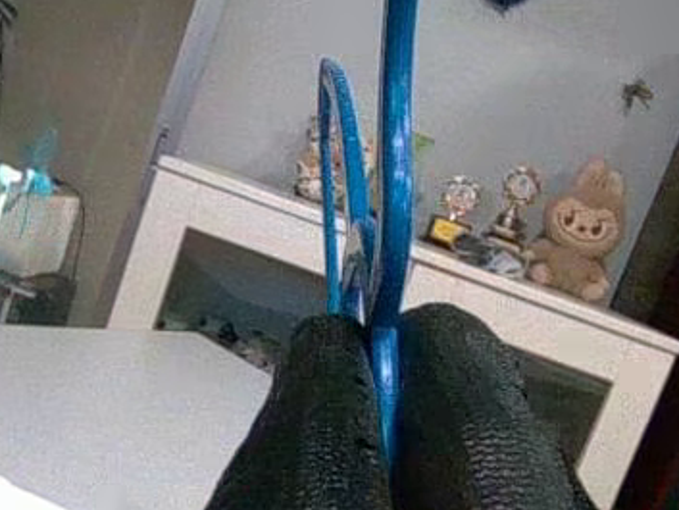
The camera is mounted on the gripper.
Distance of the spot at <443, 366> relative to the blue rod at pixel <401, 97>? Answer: approximately 29 mm
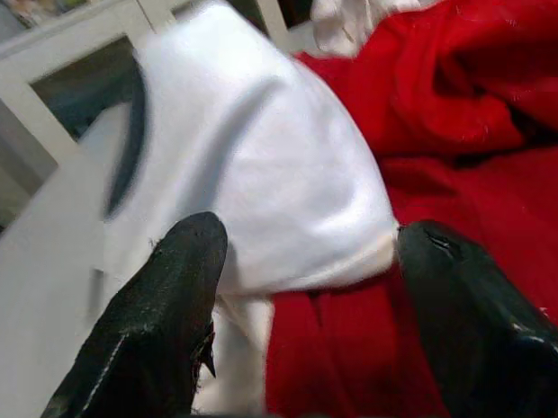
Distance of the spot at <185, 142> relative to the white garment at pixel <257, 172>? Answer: approximately 24 mm
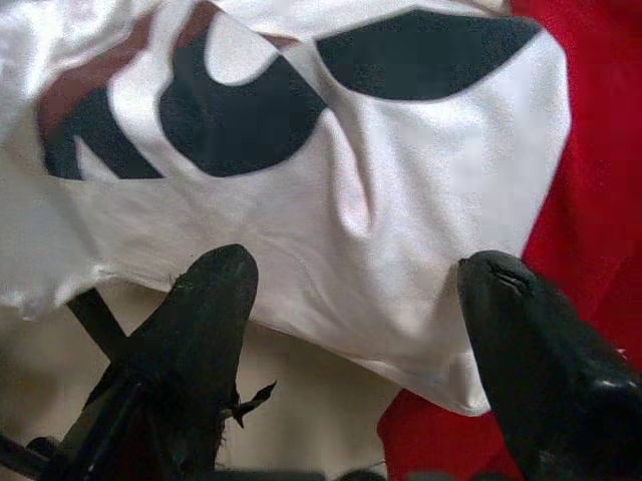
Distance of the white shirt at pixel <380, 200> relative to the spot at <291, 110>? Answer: approximately 38 mm
